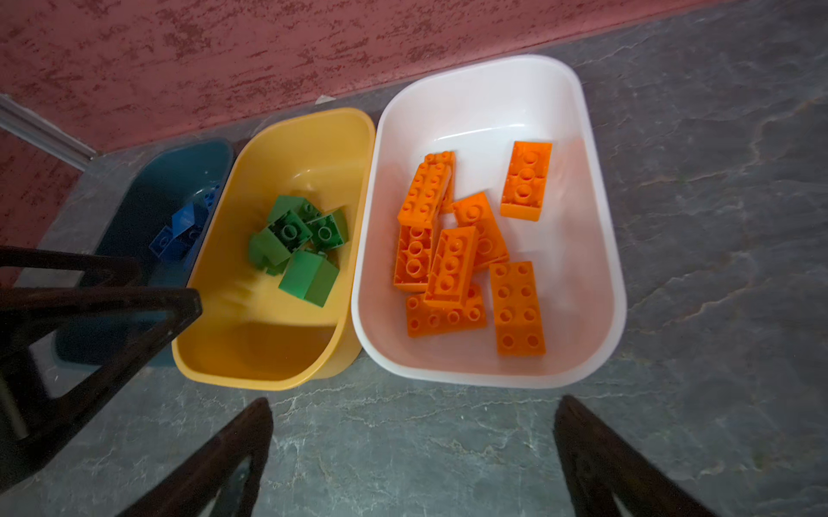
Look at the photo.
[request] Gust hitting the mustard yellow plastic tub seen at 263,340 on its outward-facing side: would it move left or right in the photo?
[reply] Right
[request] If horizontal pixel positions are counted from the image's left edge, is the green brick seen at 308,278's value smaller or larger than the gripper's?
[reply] Smaller
